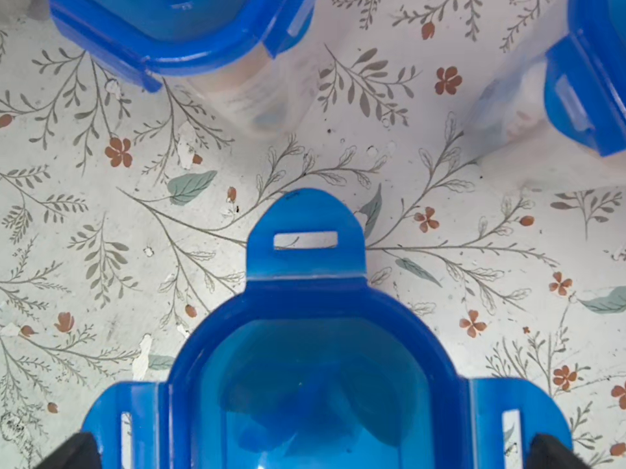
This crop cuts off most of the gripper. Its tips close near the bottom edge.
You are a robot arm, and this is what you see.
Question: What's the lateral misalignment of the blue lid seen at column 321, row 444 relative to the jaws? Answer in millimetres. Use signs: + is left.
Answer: -1

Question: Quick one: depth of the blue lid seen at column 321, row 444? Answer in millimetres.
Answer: 116

